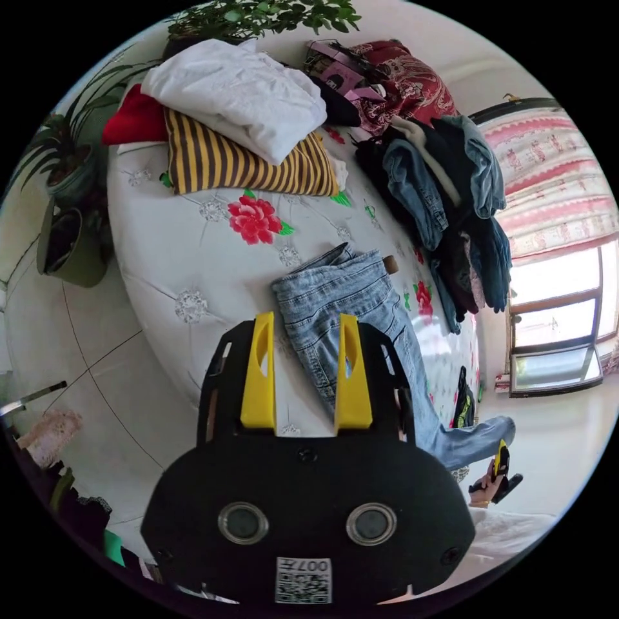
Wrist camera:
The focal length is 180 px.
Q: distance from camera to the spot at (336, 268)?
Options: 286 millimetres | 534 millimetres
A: 286 millimetres
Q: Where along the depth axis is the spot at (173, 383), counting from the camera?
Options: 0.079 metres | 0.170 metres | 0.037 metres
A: 0.170 metres
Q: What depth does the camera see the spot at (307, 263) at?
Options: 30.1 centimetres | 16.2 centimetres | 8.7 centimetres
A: 30.1 centimetres
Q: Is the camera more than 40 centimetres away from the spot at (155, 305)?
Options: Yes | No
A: No
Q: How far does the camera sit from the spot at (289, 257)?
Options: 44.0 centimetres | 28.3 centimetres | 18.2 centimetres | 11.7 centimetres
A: 28.3 centimetres
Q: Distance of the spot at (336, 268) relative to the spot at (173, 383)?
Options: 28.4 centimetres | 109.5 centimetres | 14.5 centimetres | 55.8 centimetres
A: 28.4 centimetres
